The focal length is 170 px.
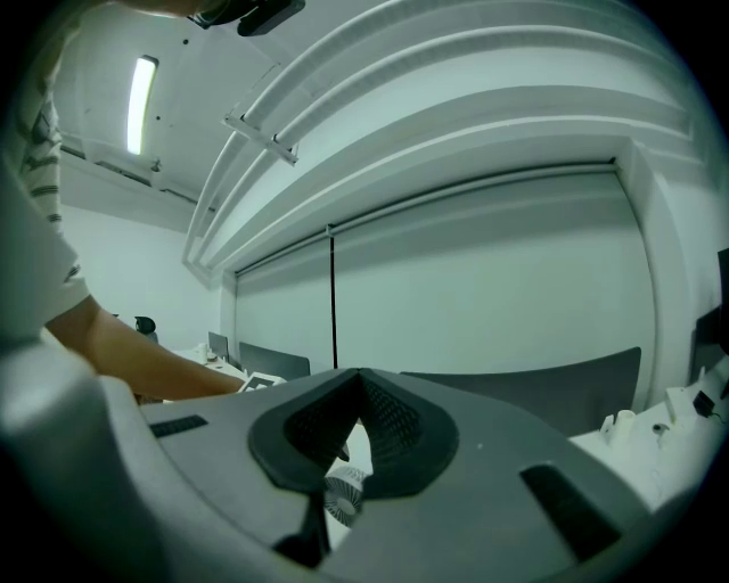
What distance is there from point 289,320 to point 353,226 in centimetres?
84.1

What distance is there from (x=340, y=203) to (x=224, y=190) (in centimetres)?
277.5

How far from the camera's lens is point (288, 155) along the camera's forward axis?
70.8cm

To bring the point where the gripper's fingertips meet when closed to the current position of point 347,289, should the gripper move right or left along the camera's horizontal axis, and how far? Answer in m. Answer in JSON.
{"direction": "left", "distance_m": 0.088}

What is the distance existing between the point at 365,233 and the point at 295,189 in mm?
544

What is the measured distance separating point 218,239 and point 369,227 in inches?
84.35

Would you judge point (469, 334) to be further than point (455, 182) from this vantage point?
No

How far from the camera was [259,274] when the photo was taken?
1634mm

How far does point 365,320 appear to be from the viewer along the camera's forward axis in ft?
2.952

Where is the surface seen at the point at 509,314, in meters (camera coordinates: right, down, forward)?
(0.566, 0.109, 0.550)

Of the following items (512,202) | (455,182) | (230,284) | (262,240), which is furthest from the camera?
(230,284)

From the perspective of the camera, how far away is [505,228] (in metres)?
0.588

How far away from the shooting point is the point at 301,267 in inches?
49.51

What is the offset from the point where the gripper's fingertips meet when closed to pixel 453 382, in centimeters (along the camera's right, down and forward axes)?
(25.3, 20.9, 30.1)

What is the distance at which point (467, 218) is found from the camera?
0.681 m

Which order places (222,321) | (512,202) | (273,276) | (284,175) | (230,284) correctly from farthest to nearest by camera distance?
(230,284) → (222,321) → (273,276) → (284,175) → (512,202)

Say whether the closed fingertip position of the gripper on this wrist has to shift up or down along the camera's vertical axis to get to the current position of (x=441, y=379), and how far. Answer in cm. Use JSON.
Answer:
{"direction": "down", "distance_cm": 20.7}

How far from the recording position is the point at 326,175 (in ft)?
2.927

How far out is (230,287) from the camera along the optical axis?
1900 millimetres

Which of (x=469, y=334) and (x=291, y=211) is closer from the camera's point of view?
(x=469, y=334)

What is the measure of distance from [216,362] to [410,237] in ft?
6.051

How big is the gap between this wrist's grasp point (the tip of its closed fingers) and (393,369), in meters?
0.770

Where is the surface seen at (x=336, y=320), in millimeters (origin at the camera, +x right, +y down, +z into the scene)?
(-165, 200, 1005)

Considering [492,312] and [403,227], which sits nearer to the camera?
[492,312]

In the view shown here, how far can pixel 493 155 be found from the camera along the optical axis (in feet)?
1.663

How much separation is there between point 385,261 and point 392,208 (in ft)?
0.942

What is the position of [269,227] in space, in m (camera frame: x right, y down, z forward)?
(-0.764, -0.482, 1.245)
